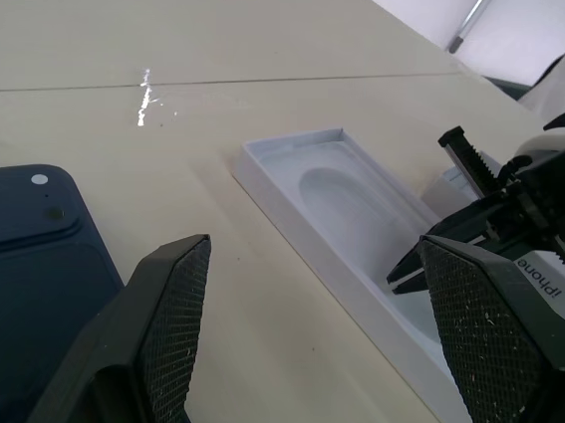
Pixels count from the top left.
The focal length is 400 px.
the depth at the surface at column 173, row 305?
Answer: Approx. 7.4cm
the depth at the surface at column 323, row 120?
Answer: Approx. 32.9cm
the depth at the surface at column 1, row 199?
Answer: Approx. 15.0cm
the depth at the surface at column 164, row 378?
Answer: Approx. 6.8cm
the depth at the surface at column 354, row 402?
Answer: Approx. 15.7cm
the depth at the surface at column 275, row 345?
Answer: Approx. 16.2cm
